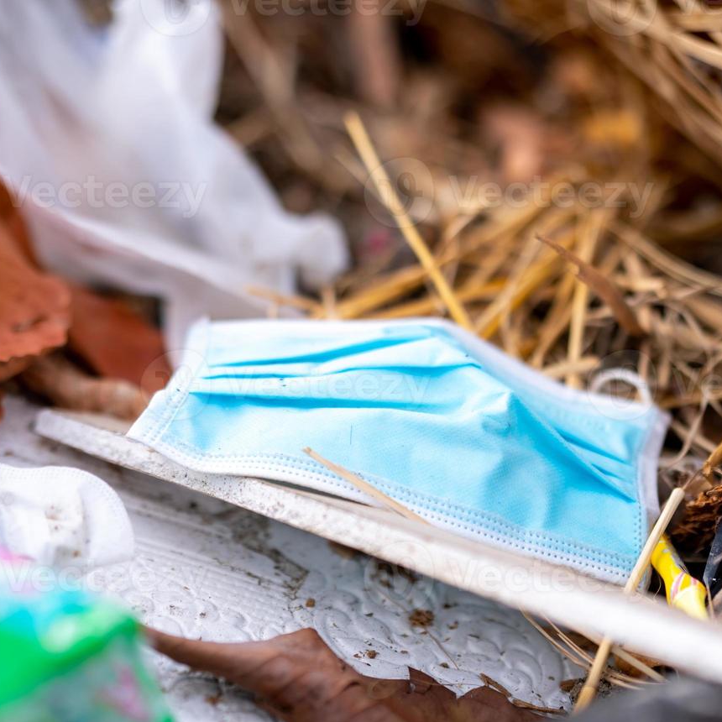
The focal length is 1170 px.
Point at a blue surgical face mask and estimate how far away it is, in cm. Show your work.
Location: (417, 432)
Edge pixels: (175, 376), (653, 488)
Size in the image = sqrt((653 - 175)^2 + (488 - 376)^2) = 491 px
Physical size: about 17.1 cm
Distance = focal length * physical size / size in the image = 1170 * 17.1 / 491 = 40.7 cm
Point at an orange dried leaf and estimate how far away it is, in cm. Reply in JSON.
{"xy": [368, 707], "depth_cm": 35.2}
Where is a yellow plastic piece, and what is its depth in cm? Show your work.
Location: (679, 582)
Edge pixels: (656, 544), (701, 619)
Size in the image = sqrt((701 - 656)^2 + (619 - 544)^2) = 87 px
Physical size: about 2.8 cm
Distance = focal length * physical size / size in the image = 1170 * 2.8 / 87 = 37.7 cm
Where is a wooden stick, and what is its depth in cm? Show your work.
Location: (629, 589)
Edge pixels: (577, 708), (677, 489)
Size in the image = sqrt((677 - 577)^2 + (708 - 489)^2) = 241 px
Physical size: about 7.9 cm
Distance = focal length * physical size / size in the image = 1170 * 7.9 / 241 = 38.4 cm
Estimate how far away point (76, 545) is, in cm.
37.2
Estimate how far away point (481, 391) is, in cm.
41.1
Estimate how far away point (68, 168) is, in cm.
53.2
